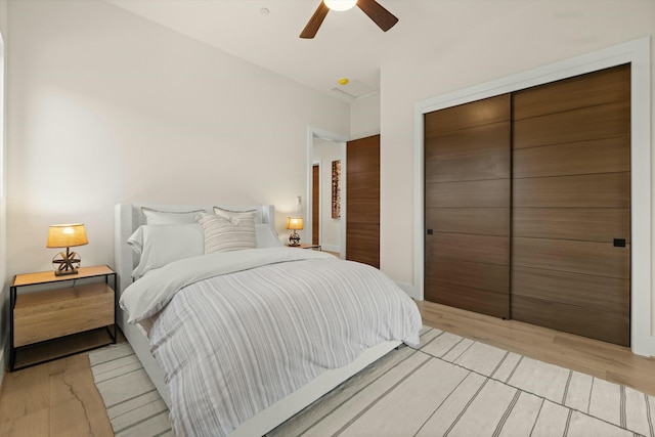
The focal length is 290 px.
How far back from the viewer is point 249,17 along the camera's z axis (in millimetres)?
2793

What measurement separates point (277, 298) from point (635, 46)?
3.11 m

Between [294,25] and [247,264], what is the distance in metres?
2.44

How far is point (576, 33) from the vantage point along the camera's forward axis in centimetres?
239

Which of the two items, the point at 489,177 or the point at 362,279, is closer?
the point at 362,279

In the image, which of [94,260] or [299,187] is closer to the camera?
[94,260]

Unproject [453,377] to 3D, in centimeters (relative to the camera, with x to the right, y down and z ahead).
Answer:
(80, 100, 183)

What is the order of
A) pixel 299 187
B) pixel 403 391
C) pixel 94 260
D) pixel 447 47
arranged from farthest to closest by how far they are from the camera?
pixel 299 187 → pixel 447 47 → pixel 94 260 → pixel 403 391

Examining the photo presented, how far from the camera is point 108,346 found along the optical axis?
88.8 inches

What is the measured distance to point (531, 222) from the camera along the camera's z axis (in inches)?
105

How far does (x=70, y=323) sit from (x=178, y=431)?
5.21 feet

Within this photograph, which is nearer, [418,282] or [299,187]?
[418,282]

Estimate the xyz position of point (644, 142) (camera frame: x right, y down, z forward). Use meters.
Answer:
(2.30, -0.55, 2.10)

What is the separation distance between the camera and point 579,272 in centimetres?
242

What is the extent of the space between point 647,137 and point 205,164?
12.8 feet

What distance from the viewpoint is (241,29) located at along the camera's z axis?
2986mm

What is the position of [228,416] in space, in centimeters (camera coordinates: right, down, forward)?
(-40, 79, 116)

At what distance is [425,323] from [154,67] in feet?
12.1

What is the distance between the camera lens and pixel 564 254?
249cm

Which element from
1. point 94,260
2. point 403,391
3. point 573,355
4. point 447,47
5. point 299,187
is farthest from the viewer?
point 299,187

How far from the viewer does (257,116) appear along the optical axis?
12.4 feet

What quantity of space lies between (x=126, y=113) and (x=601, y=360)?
440 cm

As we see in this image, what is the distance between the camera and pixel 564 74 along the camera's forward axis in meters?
2.44
